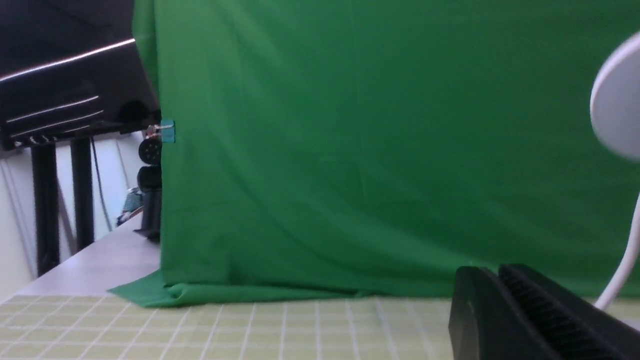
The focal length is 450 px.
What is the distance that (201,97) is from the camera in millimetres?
741

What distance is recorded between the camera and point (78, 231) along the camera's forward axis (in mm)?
1316

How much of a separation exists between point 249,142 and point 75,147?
869 millimetres

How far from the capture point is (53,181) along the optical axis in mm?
1082

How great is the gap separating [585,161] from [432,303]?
33.4 centimetres

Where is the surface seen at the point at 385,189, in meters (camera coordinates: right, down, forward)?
(0.103, 0.007, 0.726)

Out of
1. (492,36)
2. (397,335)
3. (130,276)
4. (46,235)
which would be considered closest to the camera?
(397,335)

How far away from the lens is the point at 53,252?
1093 millimetres

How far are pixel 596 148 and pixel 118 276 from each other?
83.6 centimetres

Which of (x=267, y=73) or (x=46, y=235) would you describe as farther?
(x=46, y=235)

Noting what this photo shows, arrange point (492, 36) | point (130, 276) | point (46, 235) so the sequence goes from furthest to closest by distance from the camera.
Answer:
point (46, 235)
point (130, 276)
point (492, 36)

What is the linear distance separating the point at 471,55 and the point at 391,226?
297 millimetres

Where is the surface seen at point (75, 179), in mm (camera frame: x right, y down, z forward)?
(-725, -19, 1340)

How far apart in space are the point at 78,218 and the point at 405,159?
104.9 centimetres

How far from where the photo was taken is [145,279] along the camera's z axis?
791mm

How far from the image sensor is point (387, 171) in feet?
2.38

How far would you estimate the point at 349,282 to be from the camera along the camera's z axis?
73.8 centimetres

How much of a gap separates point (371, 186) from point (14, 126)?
0.93 metres

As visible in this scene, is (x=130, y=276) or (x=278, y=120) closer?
(x=278, y=120)

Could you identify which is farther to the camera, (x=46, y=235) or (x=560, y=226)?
(x=46, y=235)

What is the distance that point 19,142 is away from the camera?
1104 millimetres

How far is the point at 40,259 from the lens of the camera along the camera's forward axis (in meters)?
1.08

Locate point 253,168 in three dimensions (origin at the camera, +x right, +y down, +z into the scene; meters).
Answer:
(-0.109, -0.028, 0.724)
